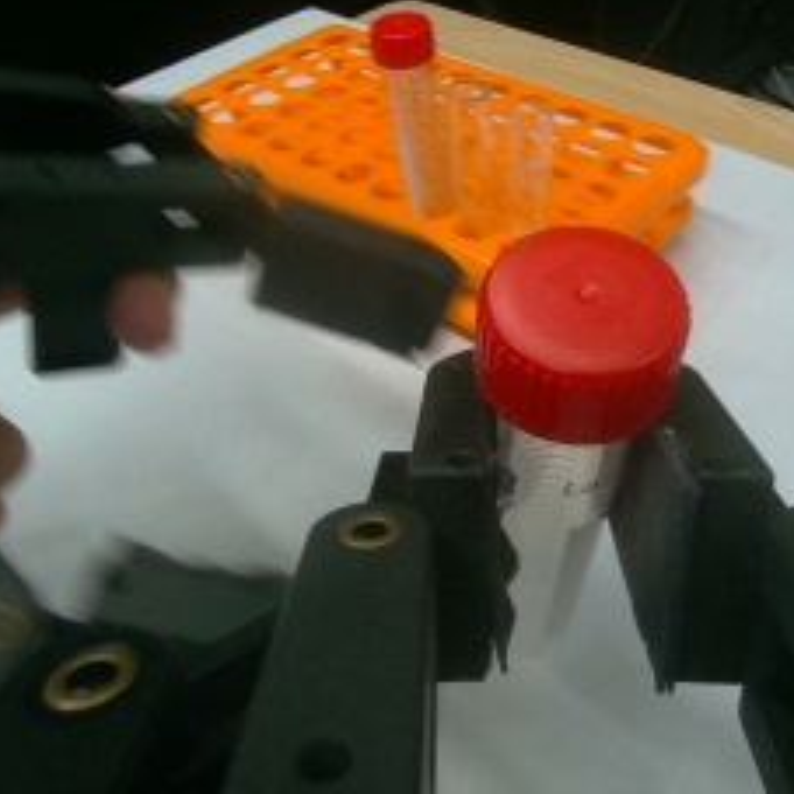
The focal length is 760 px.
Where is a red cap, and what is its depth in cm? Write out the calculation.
Pixel: (582, 299)
Edge pixels: (582, 229), (582, 442)
Apparent size = 442 - 229 = 213 px
Real size ≈ 2.4 cm
Distance = focal length · real size / apparent size = 760 · 2.4 / 213 = 8.6 cm
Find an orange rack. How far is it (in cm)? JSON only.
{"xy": [295, 106], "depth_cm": 37.0}
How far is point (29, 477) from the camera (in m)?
0.27
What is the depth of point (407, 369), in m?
0.30
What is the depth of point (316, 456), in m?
0.27
